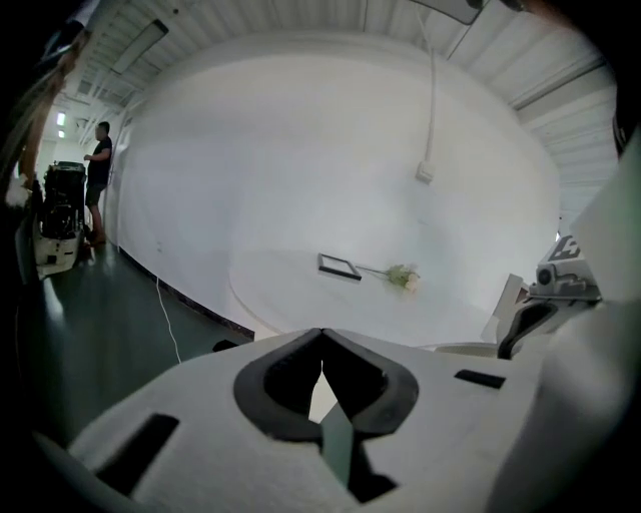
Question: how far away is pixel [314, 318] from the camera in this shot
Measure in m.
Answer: 0.25 meters

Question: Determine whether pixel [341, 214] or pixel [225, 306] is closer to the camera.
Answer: pixel [341, 214]

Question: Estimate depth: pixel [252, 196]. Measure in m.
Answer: 0.79 meters

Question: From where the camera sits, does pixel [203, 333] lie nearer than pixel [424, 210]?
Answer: no

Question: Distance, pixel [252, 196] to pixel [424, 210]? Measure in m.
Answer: 0.96 meters

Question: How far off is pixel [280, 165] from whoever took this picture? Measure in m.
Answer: 0.74 meters

